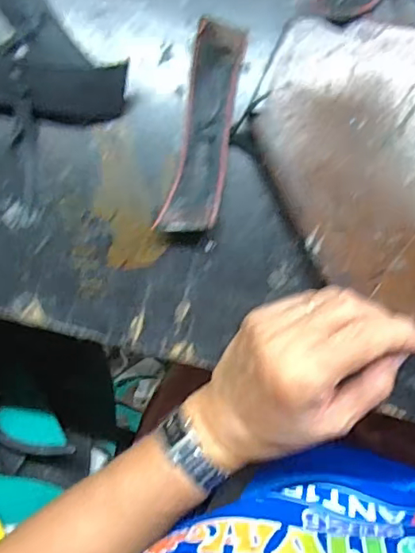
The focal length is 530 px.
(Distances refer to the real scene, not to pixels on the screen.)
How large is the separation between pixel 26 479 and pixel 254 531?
359mm

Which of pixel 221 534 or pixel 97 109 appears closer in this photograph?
pixel 221 534

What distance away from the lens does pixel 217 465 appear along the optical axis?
1.036 feet

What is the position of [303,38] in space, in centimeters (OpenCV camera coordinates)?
(5.8, -14.3, 32.3)

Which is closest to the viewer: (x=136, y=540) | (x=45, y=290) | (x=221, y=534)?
(x=221, y=534)

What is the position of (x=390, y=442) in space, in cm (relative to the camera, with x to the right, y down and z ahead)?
(18.2, 16.5, 52.4)

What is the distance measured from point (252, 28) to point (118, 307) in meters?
0.198

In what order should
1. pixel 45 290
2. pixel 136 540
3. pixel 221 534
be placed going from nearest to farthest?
1. pixel 221 534
2. pixel 136 540
3. pixel 45 290

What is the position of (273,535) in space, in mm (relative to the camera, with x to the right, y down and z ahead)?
(31, 123, 249)

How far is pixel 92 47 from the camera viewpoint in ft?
1.113

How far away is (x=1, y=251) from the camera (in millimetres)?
342

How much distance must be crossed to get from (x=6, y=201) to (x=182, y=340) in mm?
144

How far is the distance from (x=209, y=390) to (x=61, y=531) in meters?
0.121

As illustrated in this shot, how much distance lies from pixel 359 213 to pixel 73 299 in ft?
0.613

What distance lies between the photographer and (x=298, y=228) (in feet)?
1.079

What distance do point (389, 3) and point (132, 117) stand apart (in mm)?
181

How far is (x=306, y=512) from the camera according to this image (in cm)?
27.1

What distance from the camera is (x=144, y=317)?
0.341 metres

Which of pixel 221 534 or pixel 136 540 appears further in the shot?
pixel 136 540

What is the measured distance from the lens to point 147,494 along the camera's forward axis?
0.316m

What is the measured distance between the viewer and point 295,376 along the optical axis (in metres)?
0.267

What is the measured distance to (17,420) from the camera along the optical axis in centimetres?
51.7

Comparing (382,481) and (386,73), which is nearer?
(386,73)
